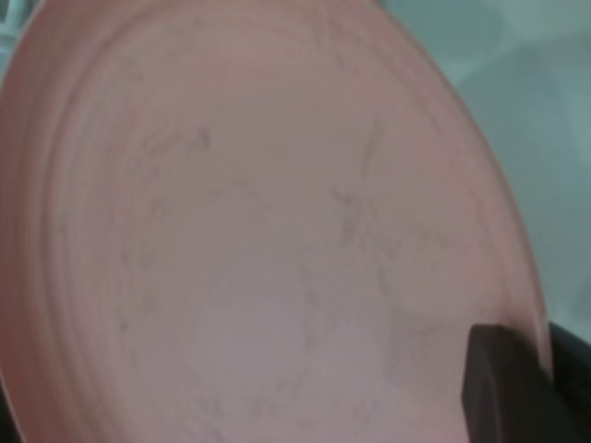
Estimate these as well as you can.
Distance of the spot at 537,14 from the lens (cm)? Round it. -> about 23cm
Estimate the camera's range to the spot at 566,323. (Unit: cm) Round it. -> about 22cm
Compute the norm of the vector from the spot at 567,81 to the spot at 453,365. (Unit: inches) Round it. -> about 5in
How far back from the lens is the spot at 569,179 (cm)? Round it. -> about 22cm
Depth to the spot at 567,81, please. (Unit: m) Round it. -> about 0.22m
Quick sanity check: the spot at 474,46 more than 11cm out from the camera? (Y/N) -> Y
